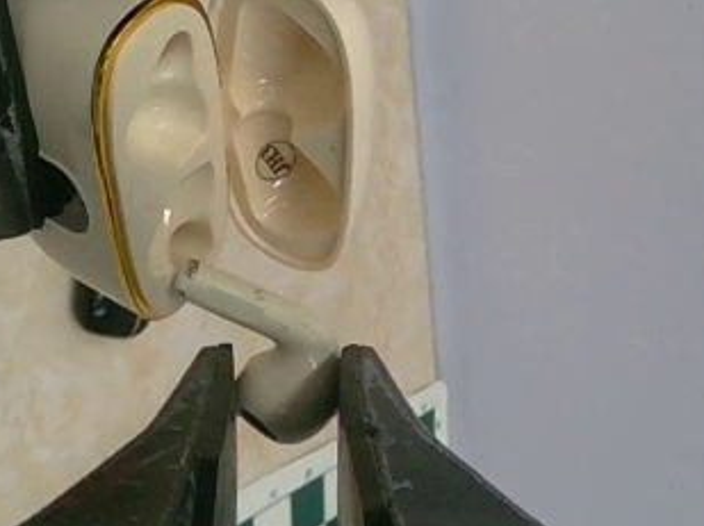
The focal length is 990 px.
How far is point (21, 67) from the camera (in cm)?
11.8
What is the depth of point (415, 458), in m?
0.10
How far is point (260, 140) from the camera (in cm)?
14.4
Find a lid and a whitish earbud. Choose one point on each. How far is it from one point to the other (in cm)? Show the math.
Lid: pixel (288, 21), depth ~ 12.7 cm
Whitish earbud: pixel (288, 381), depth ~ 13.9 cm
Difference in the image plane ~ 4.8 cm
Depth difference = 13.9 - 12.7 = 1.2 cm
Total distance = sqrt(difference in the image plane**2 + depth difference**2) = sqrt(4.8**2 + 1.2**2) = 4.9 cm
